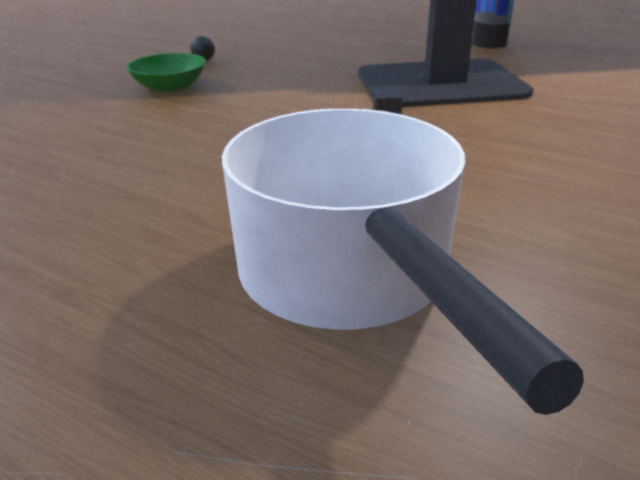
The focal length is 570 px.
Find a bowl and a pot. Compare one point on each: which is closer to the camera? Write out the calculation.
Bowl: pixel (164, 67), depth ≈ 86.5 cm
Pot: pixel (341, 252), depth ≈ 35.4 cm
Depths: 35.4 < 86.5
Closer to the camera: pot
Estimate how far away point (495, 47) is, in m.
0.99
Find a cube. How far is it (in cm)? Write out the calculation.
Position in the image: (388, 101)
Edge pixels: (373, 102), (401, 102)
Size in the image = 401 - 373 = 28 px
Physical size ≈ 3.4 cm
Distance from the camera = focal length * physical size / size in the image = 570 * 3.4 / 28 = 69.2 cm
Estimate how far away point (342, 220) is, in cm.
34.1
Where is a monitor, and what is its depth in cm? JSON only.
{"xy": [447, 65], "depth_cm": 78.5}
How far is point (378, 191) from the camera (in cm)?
50.7
